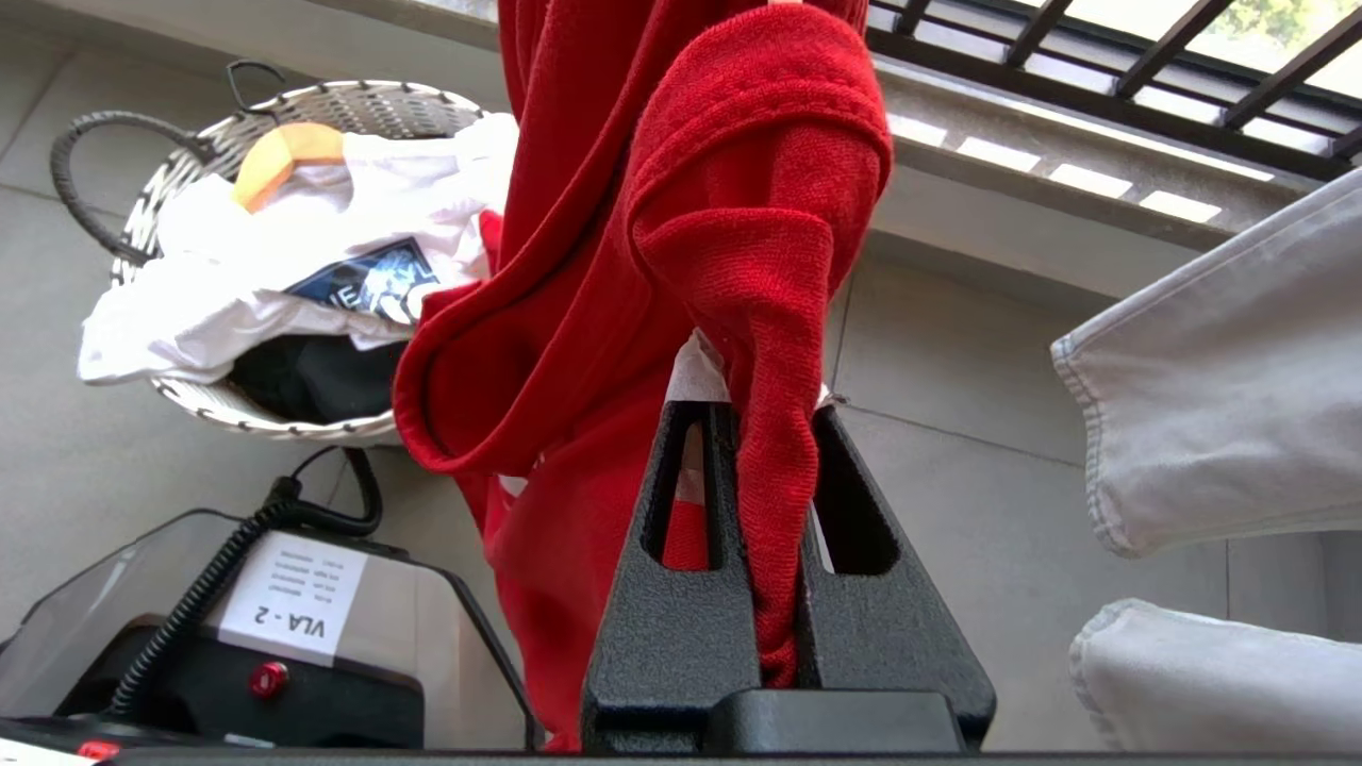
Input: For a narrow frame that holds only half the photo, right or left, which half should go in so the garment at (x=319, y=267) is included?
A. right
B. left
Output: B
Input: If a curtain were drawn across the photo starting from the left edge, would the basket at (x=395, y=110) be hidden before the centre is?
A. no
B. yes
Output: B
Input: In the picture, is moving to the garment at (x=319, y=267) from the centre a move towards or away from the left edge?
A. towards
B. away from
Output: A
